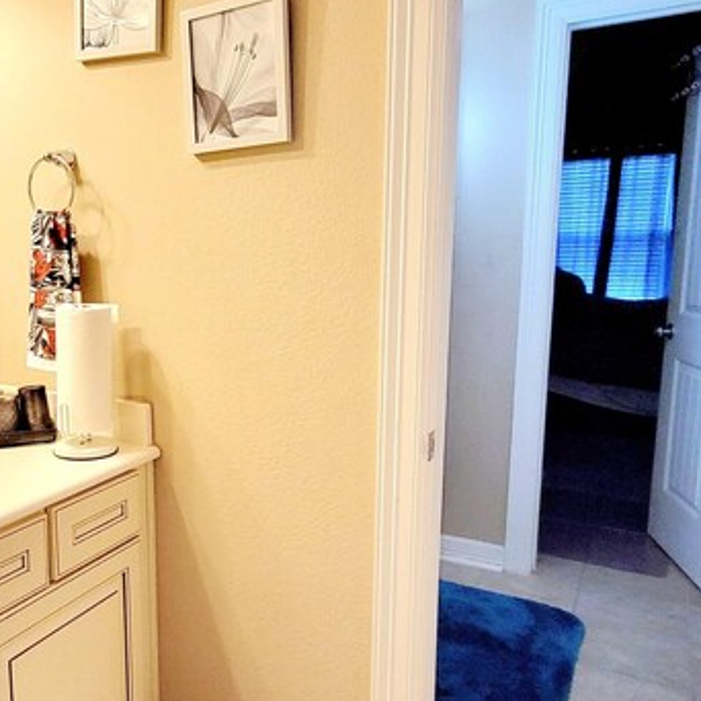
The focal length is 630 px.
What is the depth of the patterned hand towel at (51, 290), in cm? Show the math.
Edge pixels: (57, 209), (53, 370)
True size ≈ 38.2 cm
Size in pixels = √((57 - 53)² + (370 - 209)²) = 161 px
Distance from the camera = focal length × true size / size in pixels = 630 × 38.2 / 161 = 149.5 cm
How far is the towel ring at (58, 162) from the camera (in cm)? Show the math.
Edge pixels: (65, 150), (65, 209)
True size ≈ 14.3 cm
Size in pixels = 209 - 150 = 59 px
Distance from the camera = focal length × true size / size in pixels = 630 × 14.3 / 59 = 152.7 cm
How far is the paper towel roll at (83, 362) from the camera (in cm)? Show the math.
Edge pixels: (87, 303), (86, 436)
True size ≈ 29.0 cm
Size in pixels = √((87 - 86)² + (436 - 303)²) = 133 px
Distance from the camera = focal length × true size / size in pixels = 630 × 29.0 / 133 = 137.4 cm
